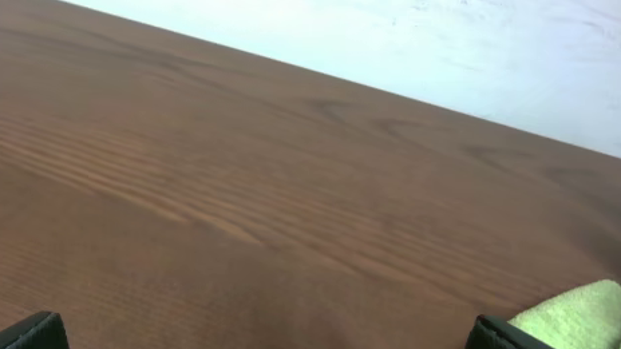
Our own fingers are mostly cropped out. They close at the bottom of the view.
### does the gripper need to shift right to line up with the cloth at pixel (605, 328)
Write 1 for yes and 0 for no.
1

### Ignoring left-right and up-down, how far ahead of the fingers along the gripper's pointing direction is the cloth at pixel (605, 328)? (in inches)
Moving straight along its axis, the tool tip reaches the level of the cloth at pixel (605, 328) after 6.9 inches.

